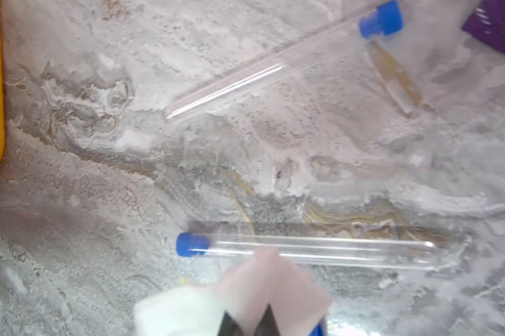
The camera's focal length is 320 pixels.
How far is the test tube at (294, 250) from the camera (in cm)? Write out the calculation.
Real span ~ 16.0 cm
Edges: (175, 246), (441, 256)
Span in pixels = sqrt((441 - 175)**2 + (256 - 246)**2) = 266 px
Depth = focal length * real span / span in pixels = 320 * 16.0 / 266 = 19.2 cm
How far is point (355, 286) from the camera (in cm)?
19.2
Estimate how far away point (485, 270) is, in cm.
16.6
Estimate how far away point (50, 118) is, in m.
0.285
